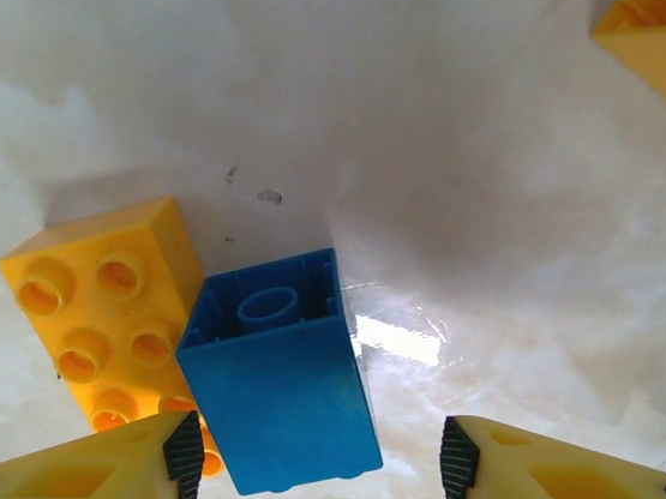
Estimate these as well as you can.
Am I right that the table seen at (447, 128) is closer to the camera than the spot at pixel (175, 468), or not? -> No.
What's the depth of the yellow lego seen at (105, 314) in this frame in millimetres? Answer in a sentence. -> The yellow lego seen at (105, 314) appears at a camera distance of 92 mm.
Which of the spot at pixel (172, 198) and the spot at pixel (327, 319) is at the front, depth-wise? Answer in a sentence. -> The spot at pixel (172, 198) and the spot at pixel (327, 319) differ in depth, and the closer of them is the spot at pixel (327, 319).
Estimate the camera's range to the spot at pixel (17, 450). I need it in millimetres. Answer in a sentence. -> The estimated depth of the spot at pixel (17, 450) from the camera is 129 mm.
How far away does the spot at pixel (69, 80) sit from the point where this was shot in millimetres? Answer in a sentence. -> In camera coordinates, the spot at pixel (69, 80) has a depth of 93 mm.
distance camera the spot at pixel (138, 337)
I need it in millimetres. Answer in a sentence. -> Relative to the camera, the spot at pixel (138, 337) sits at a depth of 96 mm.
Give me the depth of the spot at pixel (136, 13). I need it in millimetres. Answer in a sentence. -> The z-distance from the camera to the spot at pixel (136, 13) is 90 mm.
